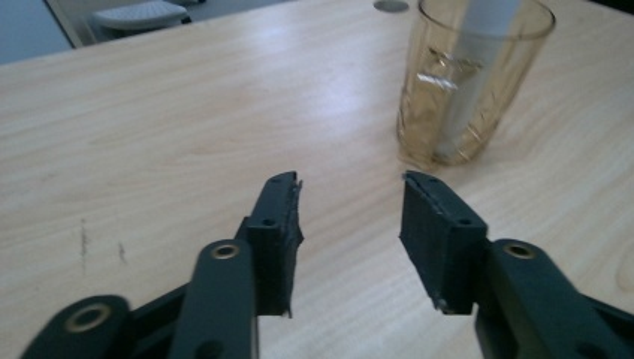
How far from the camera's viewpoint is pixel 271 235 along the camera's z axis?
7.4 cm

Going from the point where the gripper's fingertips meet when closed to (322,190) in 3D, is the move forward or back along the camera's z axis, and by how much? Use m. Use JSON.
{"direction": "forward", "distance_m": 0.119}

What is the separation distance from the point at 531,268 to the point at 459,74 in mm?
157

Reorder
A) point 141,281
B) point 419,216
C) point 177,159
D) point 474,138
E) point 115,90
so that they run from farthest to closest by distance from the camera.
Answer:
point 115,90 → point 177,159 → point 474,138 → point 141,281 → point 419,216

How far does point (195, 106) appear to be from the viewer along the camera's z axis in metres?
0.296

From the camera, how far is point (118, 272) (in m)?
0.190

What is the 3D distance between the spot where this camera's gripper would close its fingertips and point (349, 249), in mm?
98

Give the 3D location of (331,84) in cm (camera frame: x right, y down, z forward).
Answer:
(1.3, -9.3, 31.9)

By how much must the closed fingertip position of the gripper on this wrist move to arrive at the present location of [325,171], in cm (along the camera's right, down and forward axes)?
(-0.4, -0.8, 13.2)

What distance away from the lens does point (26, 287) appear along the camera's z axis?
7.28 inches

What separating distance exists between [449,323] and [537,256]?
0.406ft

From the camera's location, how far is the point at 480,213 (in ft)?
0.710

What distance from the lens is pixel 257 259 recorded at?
0.075 meters

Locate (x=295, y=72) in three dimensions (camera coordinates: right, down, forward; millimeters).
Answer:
(-23, -110, 333)

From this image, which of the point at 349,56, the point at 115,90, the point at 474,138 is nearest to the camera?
the point at 474,138

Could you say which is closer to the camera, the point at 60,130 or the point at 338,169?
the point at 338,169

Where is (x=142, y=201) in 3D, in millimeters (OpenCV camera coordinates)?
(-122, 15, 226)

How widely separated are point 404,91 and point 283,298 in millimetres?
193

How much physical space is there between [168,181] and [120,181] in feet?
0.117

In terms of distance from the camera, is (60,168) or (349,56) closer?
(60,168)

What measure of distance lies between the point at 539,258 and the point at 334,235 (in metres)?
0.147

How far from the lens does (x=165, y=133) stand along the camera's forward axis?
0.272m

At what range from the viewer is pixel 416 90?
215mm

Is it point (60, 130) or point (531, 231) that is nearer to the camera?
point (531, 231)

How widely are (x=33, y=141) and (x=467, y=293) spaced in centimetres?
33.6

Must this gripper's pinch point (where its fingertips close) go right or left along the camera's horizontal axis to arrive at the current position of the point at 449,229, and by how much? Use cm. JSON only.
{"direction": "right", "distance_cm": 2.0}

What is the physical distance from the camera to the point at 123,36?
1.604m
